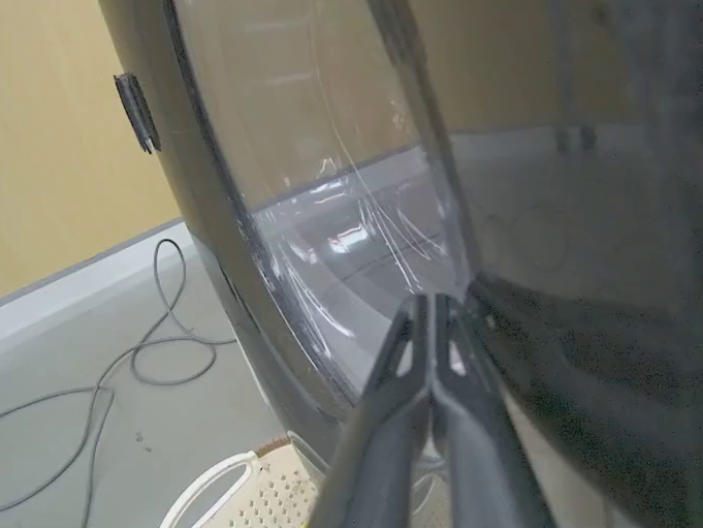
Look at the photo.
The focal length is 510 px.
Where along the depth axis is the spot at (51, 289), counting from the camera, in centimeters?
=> 106.3 cm.
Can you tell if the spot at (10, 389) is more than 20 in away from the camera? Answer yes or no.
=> Yes.
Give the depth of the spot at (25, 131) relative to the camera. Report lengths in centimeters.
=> 94.7 cm.
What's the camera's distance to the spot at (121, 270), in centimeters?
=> 114.3 cm.
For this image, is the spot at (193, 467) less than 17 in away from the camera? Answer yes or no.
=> No.
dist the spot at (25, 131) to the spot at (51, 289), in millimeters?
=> 301 mm.
